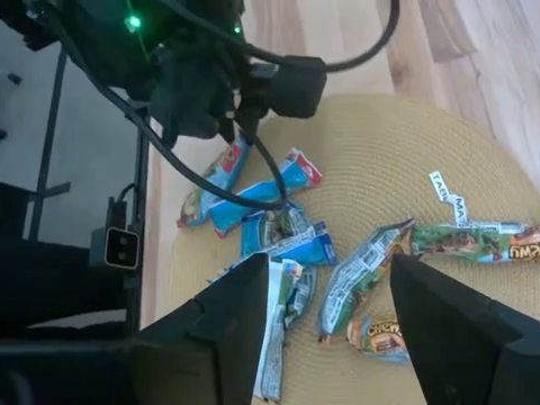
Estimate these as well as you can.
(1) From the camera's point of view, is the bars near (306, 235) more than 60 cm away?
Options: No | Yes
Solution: No
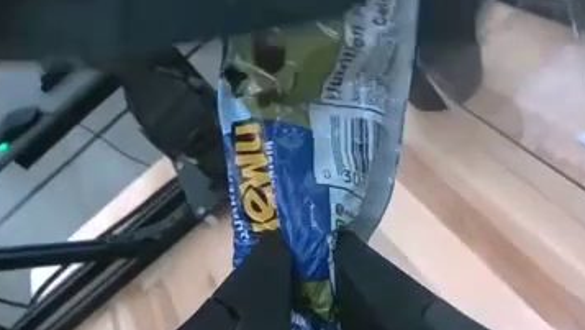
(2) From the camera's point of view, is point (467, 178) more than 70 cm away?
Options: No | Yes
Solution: No
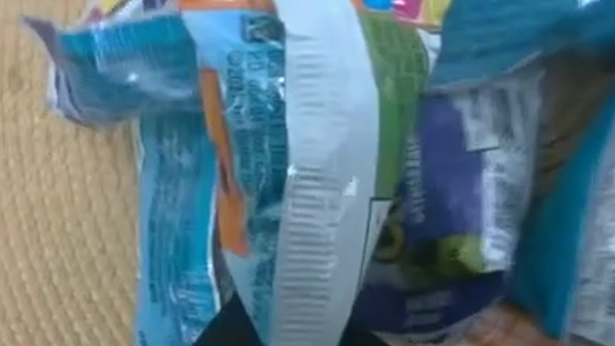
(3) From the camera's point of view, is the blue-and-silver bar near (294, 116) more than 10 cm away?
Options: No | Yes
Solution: No
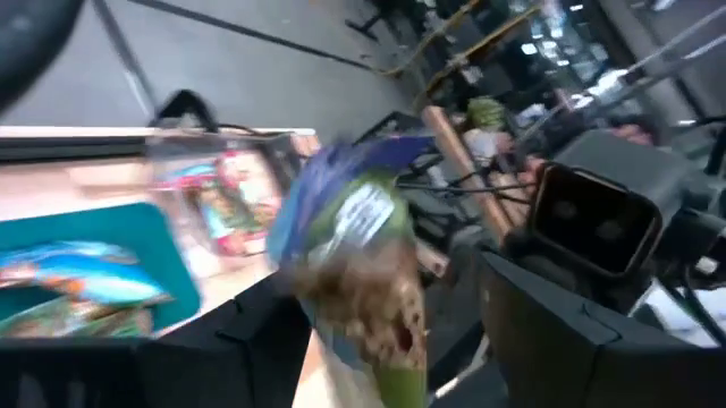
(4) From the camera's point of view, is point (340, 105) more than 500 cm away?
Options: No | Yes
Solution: No
